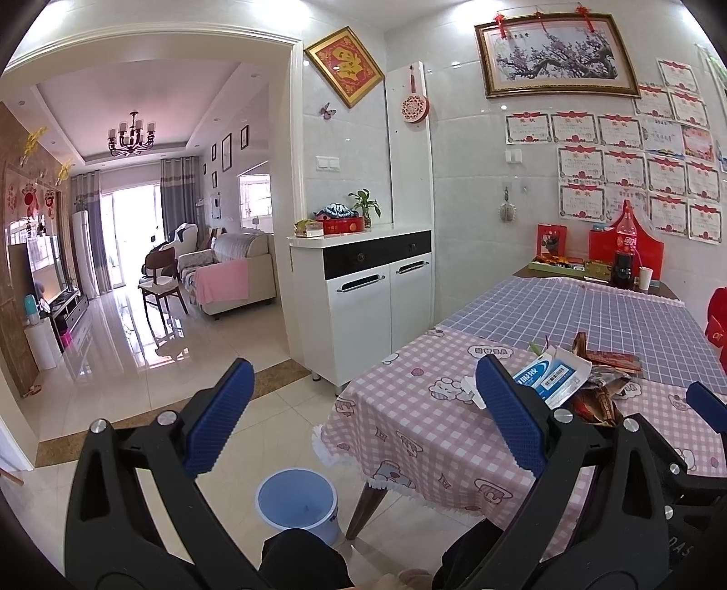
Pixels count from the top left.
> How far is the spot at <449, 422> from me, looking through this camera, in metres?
0.351 metres
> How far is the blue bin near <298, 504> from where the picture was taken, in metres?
0.720 metres
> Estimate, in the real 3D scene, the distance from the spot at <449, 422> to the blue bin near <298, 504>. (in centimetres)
76.9 centimetres
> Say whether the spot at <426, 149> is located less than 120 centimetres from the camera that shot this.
no
